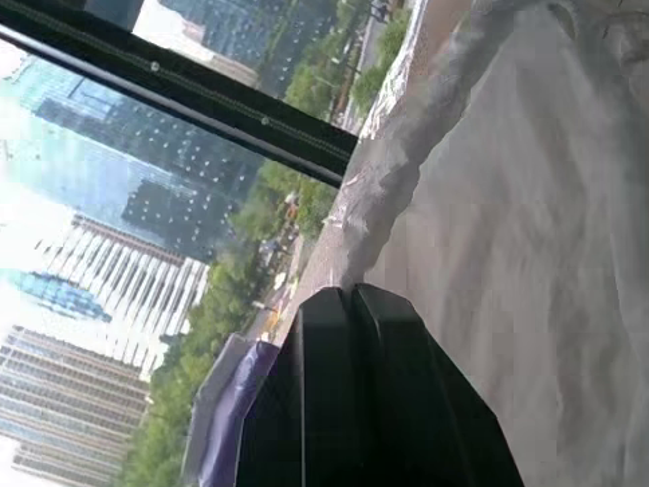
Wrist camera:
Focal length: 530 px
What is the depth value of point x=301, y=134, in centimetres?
91.3 cm from the camera.
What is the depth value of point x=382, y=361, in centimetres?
7.2 cm from the camera.
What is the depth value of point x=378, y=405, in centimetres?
7.0 cm from the camera.
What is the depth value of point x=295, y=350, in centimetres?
7.4 cm from the camera.
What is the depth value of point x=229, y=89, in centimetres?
91.6 cm from the camera.
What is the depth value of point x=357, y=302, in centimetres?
8.8 cm from the camera.
